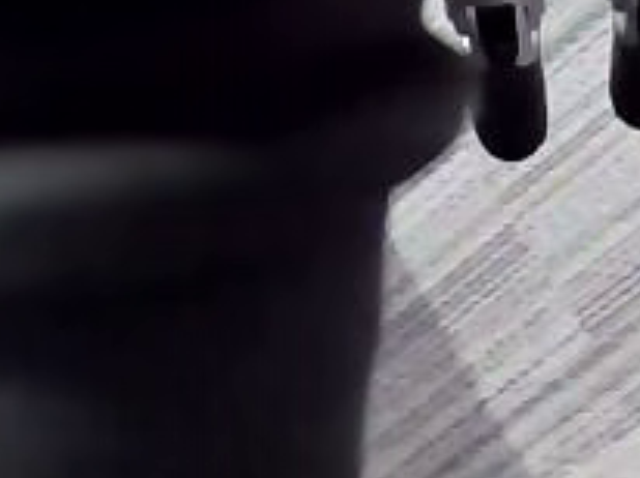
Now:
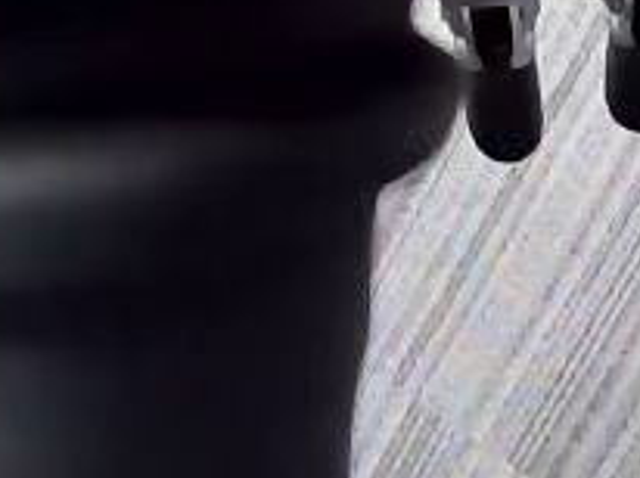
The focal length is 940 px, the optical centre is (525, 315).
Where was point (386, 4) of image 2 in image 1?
on the gripper
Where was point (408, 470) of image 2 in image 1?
[481, 286]
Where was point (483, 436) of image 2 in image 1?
[562, 282]
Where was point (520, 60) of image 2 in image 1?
on the gripper
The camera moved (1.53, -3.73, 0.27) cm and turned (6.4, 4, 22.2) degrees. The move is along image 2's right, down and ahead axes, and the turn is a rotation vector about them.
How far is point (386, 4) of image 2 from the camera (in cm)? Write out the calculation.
Same point in image 1: it moves with the camera, so can't triangulate
Depth by eye ~ 6.0 cm
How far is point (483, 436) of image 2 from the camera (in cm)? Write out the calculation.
Same point in image 1: (562, 282)
Lens distortion: small
With the camera's turn undone = (562, 282) rotated by (-6.4, -4, -22.2) degrees = (503, 386)
Disparity in y = 386 - 436 = -50 px
Pixels from centre = 386 - 315 = 71 px
Depth = (focal length * move down - pixels from centre * move ahead) / disparity = (940 * (-3.73) - 71 * 0.27) / (-50) = (-3506.2 - 19.17) / (-50) = -3525.37 / (-50) = 70.5 cm
